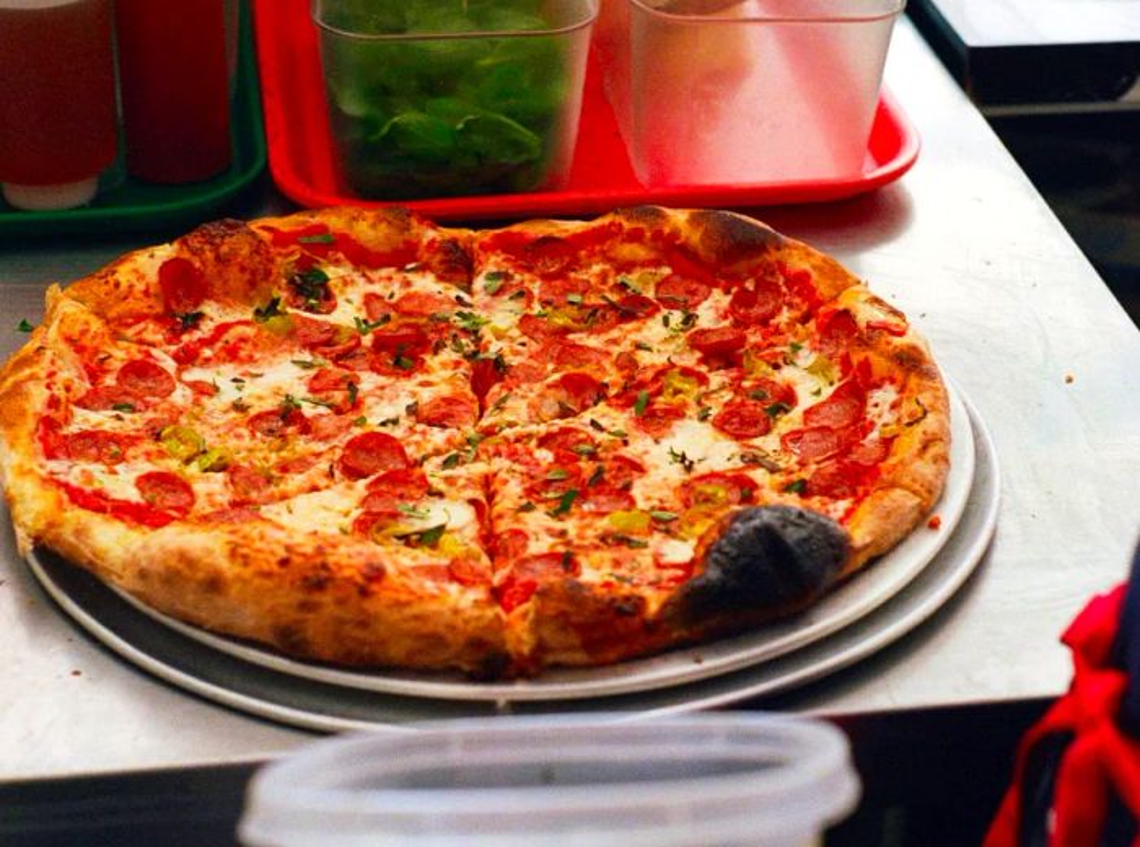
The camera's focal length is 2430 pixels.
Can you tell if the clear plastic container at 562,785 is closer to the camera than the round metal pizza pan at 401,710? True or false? True.
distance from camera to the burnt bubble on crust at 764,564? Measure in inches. Roughly 37.9 inches.
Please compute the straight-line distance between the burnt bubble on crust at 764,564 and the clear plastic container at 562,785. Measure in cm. Roughly 24.1 centimeters.
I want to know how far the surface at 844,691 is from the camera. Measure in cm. Roughly 97.0 centimeters.
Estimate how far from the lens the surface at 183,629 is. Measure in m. Roughly 0.966 meters.
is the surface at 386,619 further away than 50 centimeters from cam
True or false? True.
